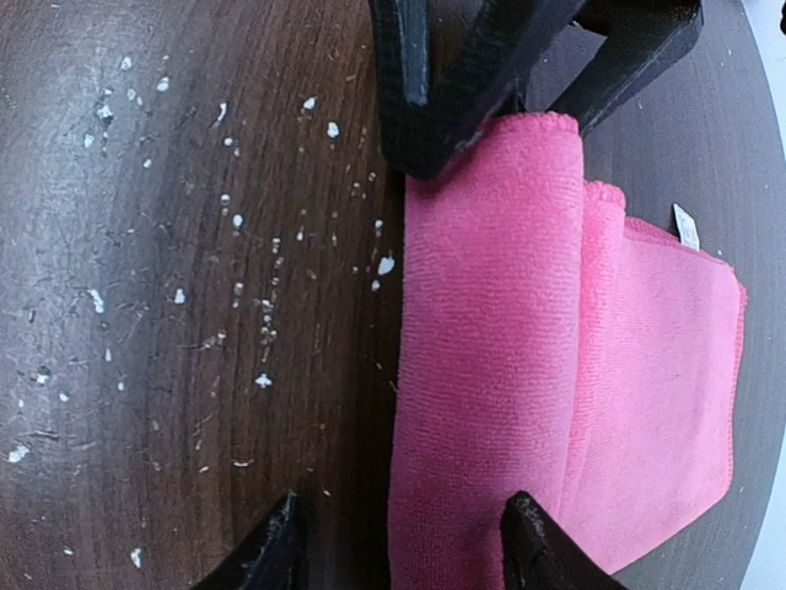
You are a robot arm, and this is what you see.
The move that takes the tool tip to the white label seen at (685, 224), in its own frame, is six inches right, two inches up and five inches forward.
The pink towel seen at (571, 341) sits two inches from the gripper's fingertips.
